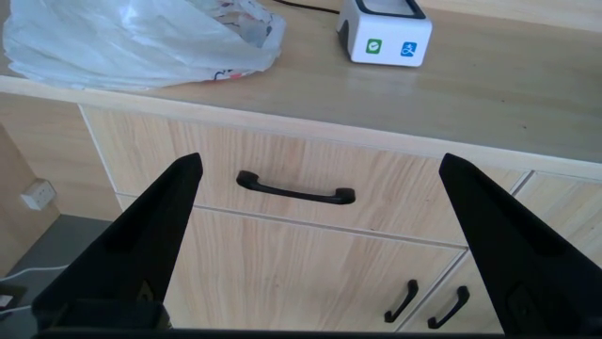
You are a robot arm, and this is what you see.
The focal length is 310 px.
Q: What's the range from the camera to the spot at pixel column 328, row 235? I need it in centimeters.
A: roughly 35.7 centimeters
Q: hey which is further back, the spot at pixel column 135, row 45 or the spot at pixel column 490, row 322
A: the spot at pixel column 490, row 322
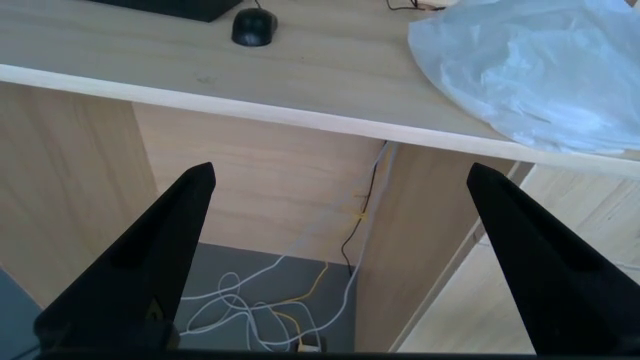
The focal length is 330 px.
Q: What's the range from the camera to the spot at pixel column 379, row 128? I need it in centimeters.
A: roughly 30.0 centimeters
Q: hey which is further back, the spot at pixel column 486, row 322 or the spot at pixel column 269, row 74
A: the spot at pixel column 486, row 322
